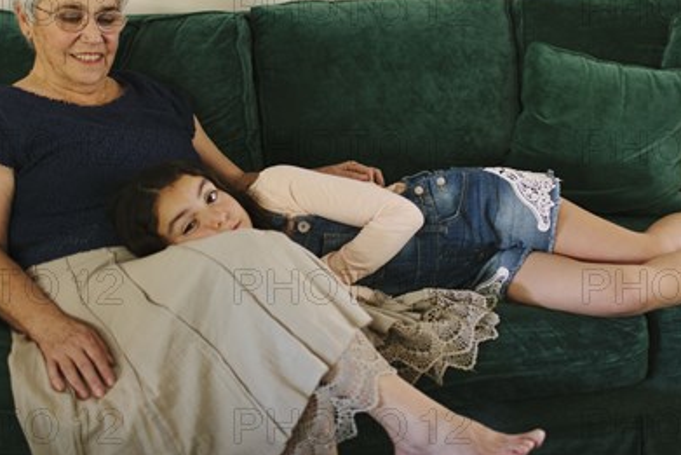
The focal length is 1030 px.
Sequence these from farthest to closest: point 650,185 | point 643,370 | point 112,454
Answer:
point 650,185 > point 643,370 > point 112,454

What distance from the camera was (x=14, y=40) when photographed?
7.31ft

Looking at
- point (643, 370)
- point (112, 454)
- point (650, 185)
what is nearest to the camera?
point (112, 454)

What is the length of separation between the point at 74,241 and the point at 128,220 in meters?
0.12

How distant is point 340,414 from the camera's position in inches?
64.5

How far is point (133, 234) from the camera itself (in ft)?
6.04

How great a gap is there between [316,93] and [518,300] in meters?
0.71

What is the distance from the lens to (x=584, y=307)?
1900 millimetres

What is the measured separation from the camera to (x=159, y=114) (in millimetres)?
2114

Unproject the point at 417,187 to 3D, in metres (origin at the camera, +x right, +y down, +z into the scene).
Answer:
(0.15, -0.08, 2.04)

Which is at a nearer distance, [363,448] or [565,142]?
[363,448]

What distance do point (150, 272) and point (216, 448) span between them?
0.31m

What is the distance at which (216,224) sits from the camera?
5.91ft

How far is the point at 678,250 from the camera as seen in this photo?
83.1 inches

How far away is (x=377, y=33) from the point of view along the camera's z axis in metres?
2.38

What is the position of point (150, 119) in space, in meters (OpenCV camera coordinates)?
(-0.38, -0.22, 2.09)

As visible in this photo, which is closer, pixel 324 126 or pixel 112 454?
pixel 112 454

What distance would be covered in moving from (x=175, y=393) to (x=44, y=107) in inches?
26.9

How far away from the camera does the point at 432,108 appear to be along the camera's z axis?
93.9 inches

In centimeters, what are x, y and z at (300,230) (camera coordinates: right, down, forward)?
(-7, 1, 195)

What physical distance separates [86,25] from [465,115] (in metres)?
0.89

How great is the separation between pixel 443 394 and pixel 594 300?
350 mm

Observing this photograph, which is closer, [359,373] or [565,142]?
[359,373]
